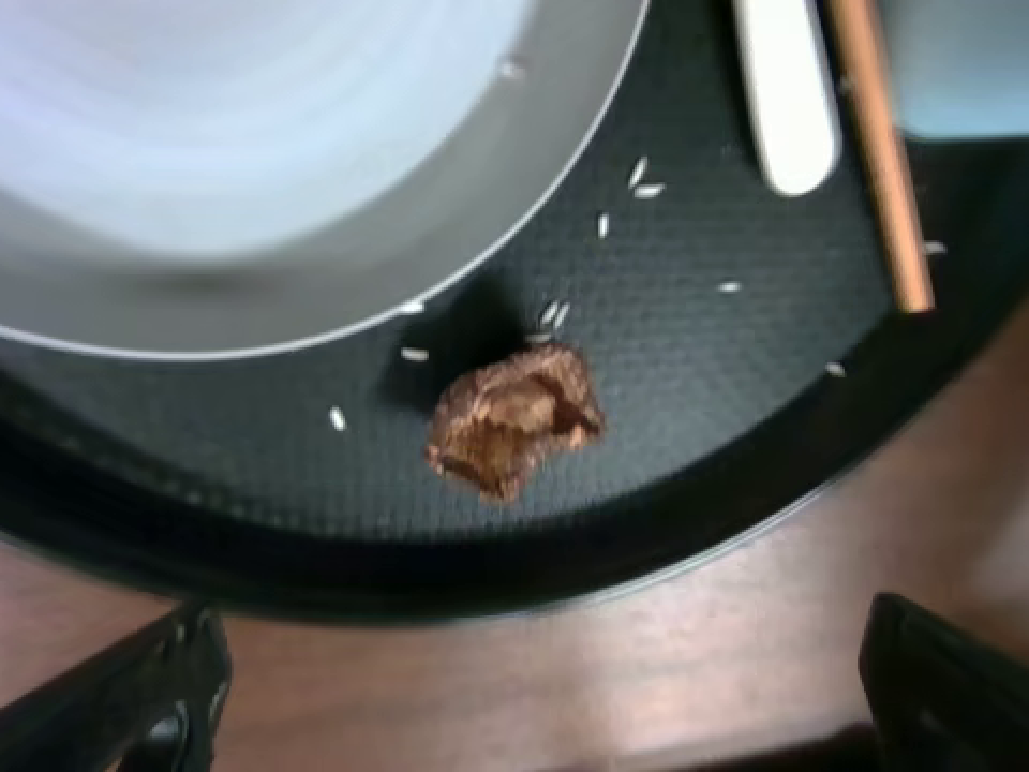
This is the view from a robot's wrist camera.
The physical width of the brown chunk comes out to 2.8 cm.
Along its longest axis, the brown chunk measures 4.5 cm.
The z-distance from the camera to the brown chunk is 17.0 cm.
